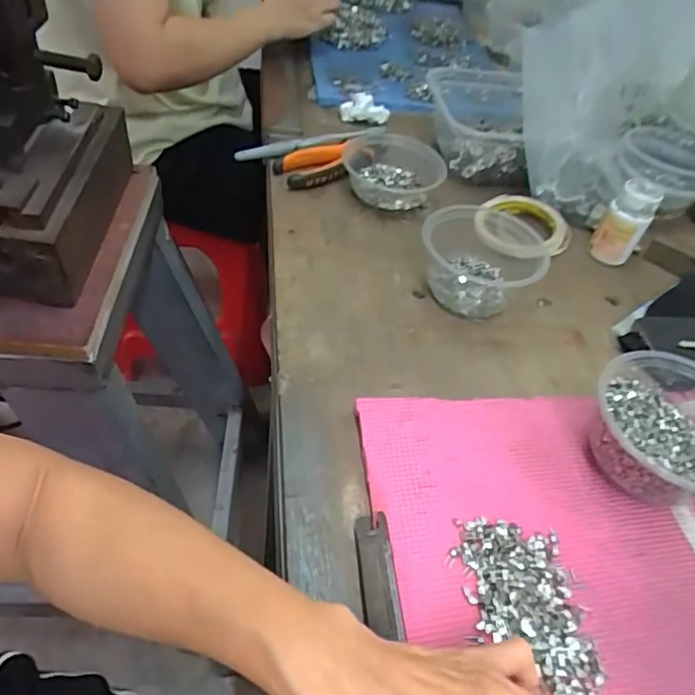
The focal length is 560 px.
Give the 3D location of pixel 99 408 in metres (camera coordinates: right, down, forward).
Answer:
(-0.250, 0.061, 0.565)

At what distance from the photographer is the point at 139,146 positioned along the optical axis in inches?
33.81

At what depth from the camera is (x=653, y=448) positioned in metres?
0.38

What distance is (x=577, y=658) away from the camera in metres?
0.33

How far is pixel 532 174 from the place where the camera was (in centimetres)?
64.3

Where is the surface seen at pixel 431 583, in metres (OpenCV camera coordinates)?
(0.052, 0.146, 0.348)

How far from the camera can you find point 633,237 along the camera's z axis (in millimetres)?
589

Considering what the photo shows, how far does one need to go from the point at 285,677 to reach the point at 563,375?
350 mm

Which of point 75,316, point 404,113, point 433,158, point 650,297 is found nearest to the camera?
point 75,316

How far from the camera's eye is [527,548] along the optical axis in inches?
14.49

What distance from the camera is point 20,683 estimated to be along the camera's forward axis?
41.8cm

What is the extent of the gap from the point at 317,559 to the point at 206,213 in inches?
24.53

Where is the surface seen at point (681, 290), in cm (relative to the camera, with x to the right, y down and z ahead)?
(34.0, -5.8, 57.1)

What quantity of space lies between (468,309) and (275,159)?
0.976 ft

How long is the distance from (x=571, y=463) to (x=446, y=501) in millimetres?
108

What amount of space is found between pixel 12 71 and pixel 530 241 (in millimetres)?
504

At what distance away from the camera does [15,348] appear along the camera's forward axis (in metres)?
0.49

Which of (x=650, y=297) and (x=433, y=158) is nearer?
(x=650, y=297)

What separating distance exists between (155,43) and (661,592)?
0.88 metres

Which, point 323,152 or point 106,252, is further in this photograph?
point 323,152

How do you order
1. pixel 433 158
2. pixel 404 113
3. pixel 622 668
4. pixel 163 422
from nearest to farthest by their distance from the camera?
pixel 622 668
pixel 433 158
pixel 404 113
pixel 163 422

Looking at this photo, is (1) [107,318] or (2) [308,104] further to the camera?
(2) [308,104]

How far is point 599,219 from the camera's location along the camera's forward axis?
0.64 meters
